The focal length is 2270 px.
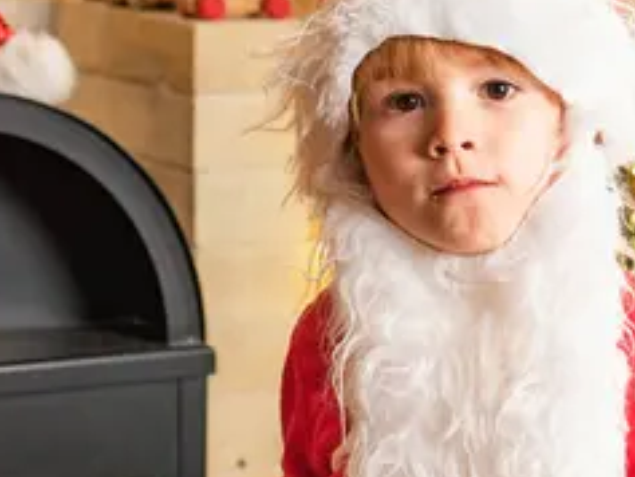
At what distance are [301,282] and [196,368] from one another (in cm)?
63

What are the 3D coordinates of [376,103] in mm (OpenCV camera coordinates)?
(48, -111, 1855)

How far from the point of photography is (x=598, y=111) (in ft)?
6.11

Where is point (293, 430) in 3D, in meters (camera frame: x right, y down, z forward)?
(-0.02, 0.17, 2.00)

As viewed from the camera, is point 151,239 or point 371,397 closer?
point 371,397

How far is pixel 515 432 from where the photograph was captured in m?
1.81

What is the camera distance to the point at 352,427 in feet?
6.22

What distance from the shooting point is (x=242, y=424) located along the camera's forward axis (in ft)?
10.7

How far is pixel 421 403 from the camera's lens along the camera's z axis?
1.85 meters

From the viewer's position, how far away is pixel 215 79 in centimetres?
312

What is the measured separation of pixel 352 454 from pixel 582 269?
0.81 ft

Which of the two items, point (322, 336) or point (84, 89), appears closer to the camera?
point (322, 336)

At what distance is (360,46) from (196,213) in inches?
52.2

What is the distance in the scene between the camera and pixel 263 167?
10.4 feet

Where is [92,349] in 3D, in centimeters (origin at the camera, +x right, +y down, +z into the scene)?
(-26, 13, 262)

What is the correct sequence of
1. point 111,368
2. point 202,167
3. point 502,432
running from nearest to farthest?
point 502,432 < point 111,368 < point 202,167

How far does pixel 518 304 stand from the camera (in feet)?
6.02

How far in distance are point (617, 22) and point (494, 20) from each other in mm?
138

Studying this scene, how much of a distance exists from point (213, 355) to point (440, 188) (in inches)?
35.3

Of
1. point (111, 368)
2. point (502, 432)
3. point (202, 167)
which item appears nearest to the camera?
point (502, 432)

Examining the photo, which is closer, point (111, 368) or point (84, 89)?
point (111, 368)

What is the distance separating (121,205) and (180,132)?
555 millimetres

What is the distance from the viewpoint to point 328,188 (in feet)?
6.30
